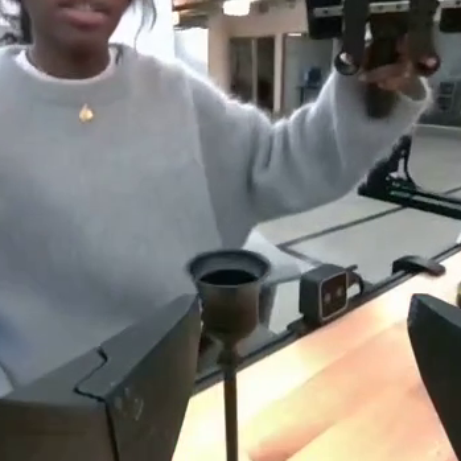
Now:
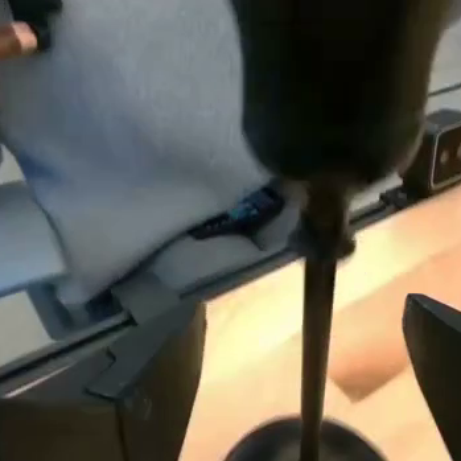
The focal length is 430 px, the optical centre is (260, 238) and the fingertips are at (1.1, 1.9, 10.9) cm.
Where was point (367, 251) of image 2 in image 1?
[276, 367]
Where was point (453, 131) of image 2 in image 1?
[331, 280]
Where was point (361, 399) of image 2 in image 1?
out of view
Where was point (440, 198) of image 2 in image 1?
[329, 326]
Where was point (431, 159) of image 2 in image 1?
[318, 300]
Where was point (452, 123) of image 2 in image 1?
[330, 275]
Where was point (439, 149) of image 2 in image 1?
[323, 293]
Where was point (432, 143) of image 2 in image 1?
[317, 289]
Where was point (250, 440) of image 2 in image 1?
out of view
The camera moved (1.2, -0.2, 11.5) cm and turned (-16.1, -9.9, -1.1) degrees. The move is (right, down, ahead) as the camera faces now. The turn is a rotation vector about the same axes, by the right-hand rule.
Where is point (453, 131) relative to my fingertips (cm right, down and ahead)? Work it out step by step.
Same point in image 1: (331, 280)
Lens distortion: small
Without the rotation = (331, 280) rotated by (16.1, 9.9, 1.1) degrees = (413, 159)
Disparity in x = 413 - 453 = -40 px
Pixels from centre = 413 - 260 = 153 px
Depth = (focal length × move right - pixels from centre × move ahead) / disparity = (430 × 1.2 - 153 × 11.5) / (-40) = (516 - 1759.5) / (-40) = -1243.5 / (-40) = 31.1 cm
Right of the camera = (x - centre x) × depth / focal length = (453 - 260) × 31.1 / 430 = 14.0 cm
Down from the camera = (y - centre y) × depth / focal length = (131 - 238) × 31.1 / 430 = -7.7 cm
Offset = (right, down, depth) - fingertips = (14.0, -7.7, 31.1) - (1.1, 1.9, 10.9) = (12.9, -9.6, 20.2) cm
Between the fingers? no
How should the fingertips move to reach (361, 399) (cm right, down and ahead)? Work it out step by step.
Same point in image 1: out of view, so can't triangulate
Estimated depth ≈ 19.8 cm
Right of the camera = (x - centre x) × depth / focal length = (361 - 260) × 19.8 / 430 = 4.7 cm
Down from the camera = (y - centre y) × depth / focal length = (399 - 238) × 19.8 / 430 = 7.4 cm
Offset = (right, down, depth) - fingertips = (4.7, 7.4, 19.8) - (1.1, 1.9, 10.9) = (3.6, 5.5, 8.9) cm
Between the fingers? no
